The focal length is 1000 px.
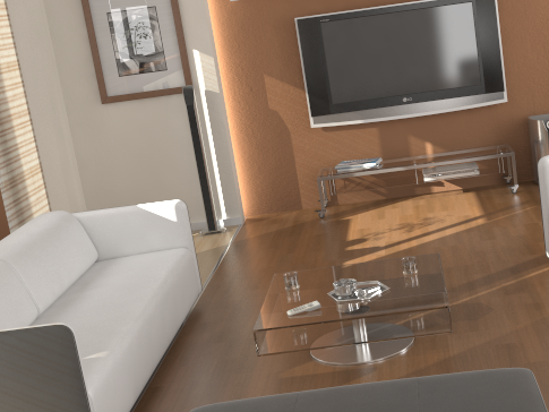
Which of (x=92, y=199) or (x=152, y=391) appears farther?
(x=92, y=199)

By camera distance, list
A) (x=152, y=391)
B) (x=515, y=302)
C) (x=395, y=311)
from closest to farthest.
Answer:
(x=395, y=311), (x=152, y=391), (x=515, y=302)

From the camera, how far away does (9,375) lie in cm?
397

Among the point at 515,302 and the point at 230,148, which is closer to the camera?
the point at 515,302

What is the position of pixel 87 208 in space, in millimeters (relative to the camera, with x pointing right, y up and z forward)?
(-1499, -24, 8319)

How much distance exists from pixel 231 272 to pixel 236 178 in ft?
5.15

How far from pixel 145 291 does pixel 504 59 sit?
4.02 meters

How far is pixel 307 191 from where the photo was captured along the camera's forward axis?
27.4ft

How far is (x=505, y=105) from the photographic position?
8.00m

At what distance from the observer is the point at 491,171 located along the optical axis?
779 centimetres

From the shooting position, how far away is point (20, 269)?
513cm

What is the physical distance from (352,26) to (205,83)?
1.24 metres

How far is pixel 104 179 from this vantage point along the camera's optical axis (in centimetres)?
825

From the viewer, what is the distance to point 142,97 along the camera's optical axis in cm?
804

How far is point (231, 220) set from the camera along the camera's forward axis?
8187 millimetres

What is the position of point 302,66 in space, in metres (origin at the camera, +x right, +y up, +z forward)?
(0.23, 1.11, 8.04)

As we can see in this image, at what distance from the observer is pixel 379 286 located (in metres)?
4.87

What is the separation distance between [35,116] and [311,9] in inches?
89.4

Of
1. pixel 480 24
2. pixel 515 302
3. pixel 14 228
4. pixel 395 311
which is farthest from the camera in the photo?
pixel 480 24

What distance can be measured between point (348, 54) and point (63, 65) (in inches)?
87.5

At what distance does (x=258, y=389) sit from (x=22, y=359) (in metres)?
1.17

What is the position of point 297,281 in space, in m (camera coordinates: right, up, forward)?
(0.12, -0.38, 5.12)

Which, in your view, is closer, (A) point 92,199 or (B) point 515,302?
(B) point 515,302
